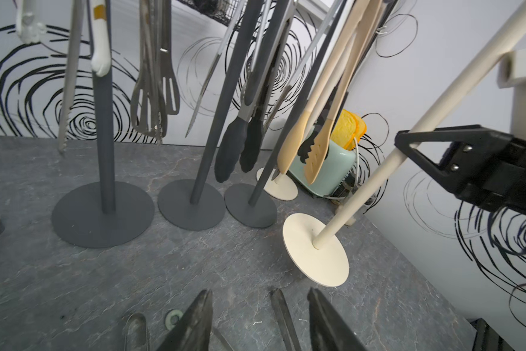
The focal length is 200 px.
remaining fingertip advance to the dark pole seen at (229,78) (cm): 26.0
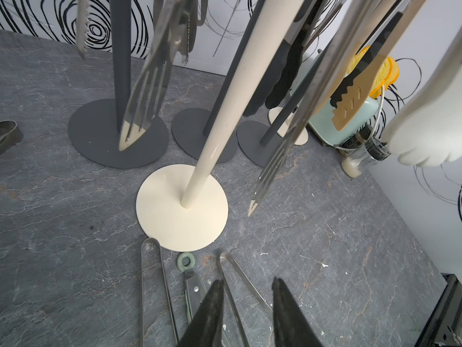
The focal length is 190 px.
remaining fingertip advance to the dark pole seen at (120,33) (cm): 19.0
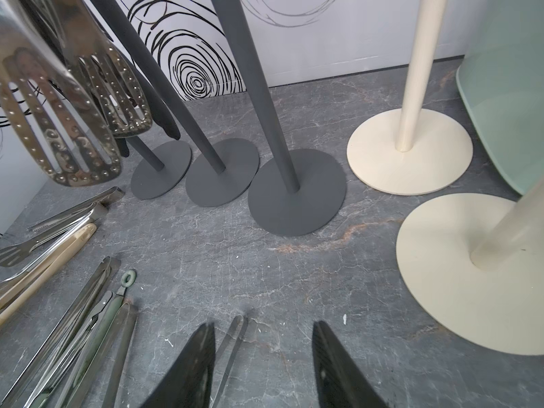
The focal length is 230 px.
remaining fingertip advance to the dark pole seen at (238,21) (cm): 14.2
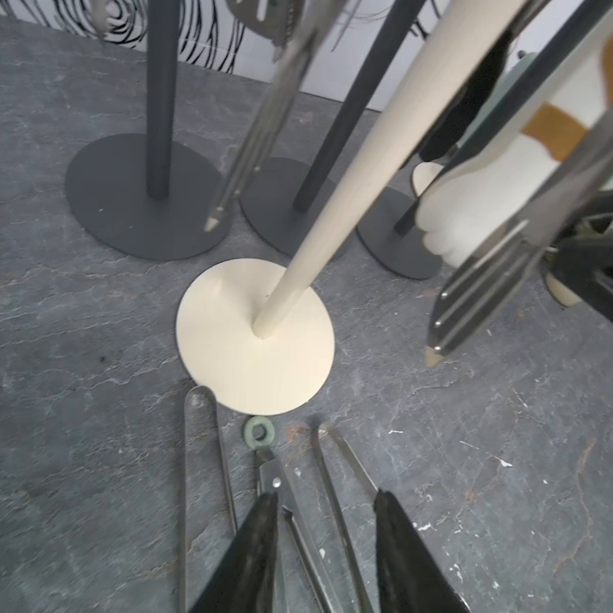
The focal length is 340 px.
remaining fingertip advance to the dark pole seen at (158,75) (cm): 20.9
